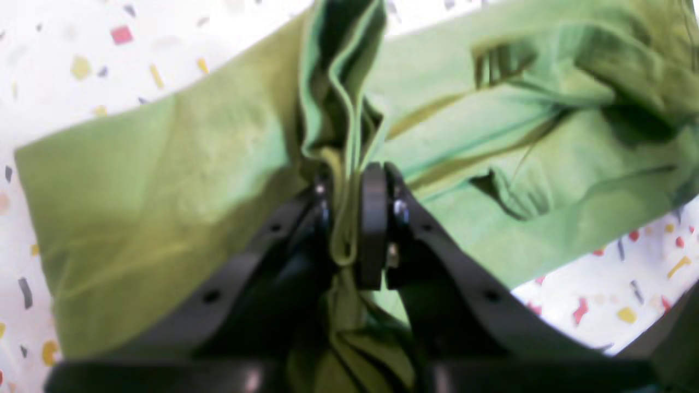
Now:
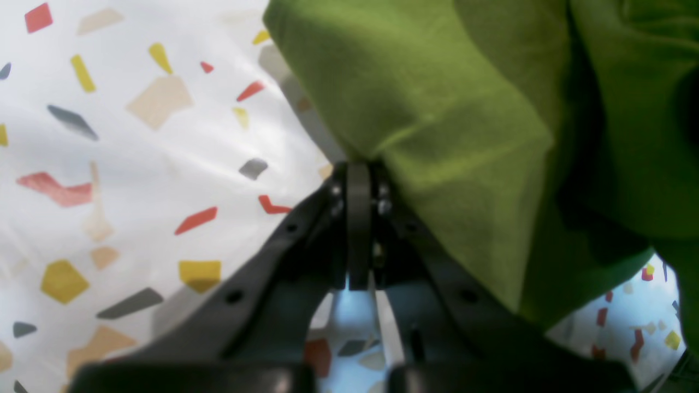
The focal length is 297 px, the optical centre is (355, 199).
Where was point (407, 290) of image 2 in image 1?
on the gripper
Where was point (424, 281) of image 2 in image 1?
on the gripper
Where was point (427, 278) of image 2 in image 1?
on the gripper
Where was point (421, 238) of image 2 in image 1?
on the gripper
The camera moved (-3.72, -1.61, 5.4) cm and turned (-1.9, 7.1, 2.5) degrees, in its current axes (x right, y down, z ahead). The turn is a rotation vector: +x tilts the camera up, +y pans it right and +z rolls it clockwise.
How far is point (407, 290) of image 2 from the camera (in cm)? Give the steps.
In image 1: it moves with the camera, so can't triangulate
Estimated depth ~ 8.3 cm
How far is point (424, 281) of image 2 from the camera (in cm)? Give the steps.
In image 1: it moves with the camera, so can't triangulate
Estimated depth ~ 7.3 cm
